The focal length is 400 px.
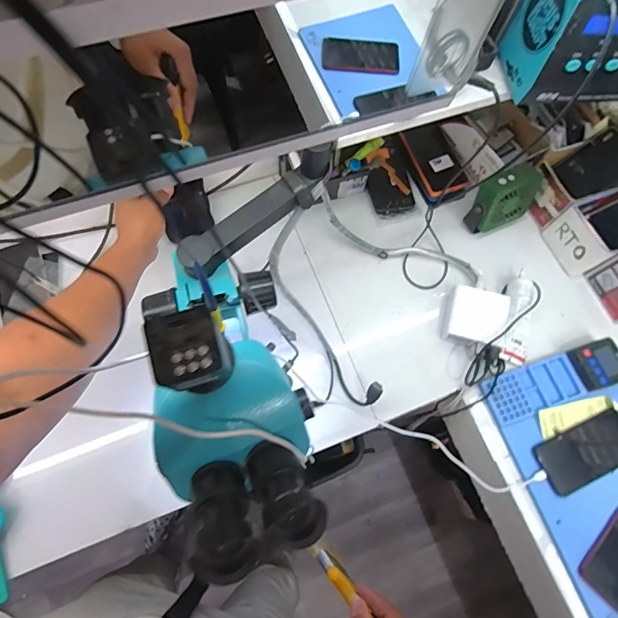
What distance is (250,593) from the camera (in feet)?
2.276

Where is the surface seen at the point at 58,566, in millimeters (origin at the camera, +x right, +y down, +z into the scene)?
(-332, 342, 527)

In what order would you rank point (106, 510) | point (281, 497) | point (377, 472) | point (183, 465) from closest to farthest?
point (281, 497)
point (183, 465)
point (106, 510)
point (377, 472)

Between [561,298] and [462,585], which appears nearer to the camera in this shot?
[561,298]

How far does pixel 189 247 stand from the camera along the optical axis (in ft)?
1.316

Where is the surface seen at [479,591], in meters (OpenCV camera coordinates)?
(0.502, 0.832, 1.168)

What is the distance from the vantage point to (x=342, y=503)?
4.045ft

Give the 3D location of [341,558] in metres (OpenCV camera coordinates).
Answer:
(0.095, 0.736, 1.173)

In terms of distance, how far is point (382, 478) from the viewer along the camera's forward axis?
4.196 ft

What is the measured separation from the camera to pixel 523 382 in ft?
2.014

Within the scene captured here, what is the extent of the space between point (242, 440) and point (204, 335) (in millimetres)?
118

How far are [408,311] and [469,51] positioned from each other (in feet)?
1.580

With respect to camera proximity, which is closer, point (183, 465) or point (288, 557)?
point (183, 465)

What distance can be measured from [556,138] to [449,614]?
128.7 cm

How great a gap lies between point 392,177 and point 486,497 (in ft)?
1.901

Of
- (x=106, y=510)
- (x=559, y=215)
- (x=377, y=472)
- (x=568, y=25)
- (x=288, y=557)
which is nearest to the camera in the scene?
(x=568, y=25)

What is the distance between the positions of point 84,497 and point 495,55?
29.93 inches

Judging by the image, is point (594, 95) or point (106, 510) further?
point (106, 510)

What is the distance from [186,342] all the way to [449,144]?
64.9 cm

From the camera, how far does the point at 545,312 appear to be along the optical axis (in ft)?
2.156

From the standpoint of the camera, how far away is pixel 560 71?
1.318 ft

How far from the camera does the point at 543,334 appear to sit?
644mm

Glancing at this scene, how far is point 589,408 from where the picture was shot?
1.970ft
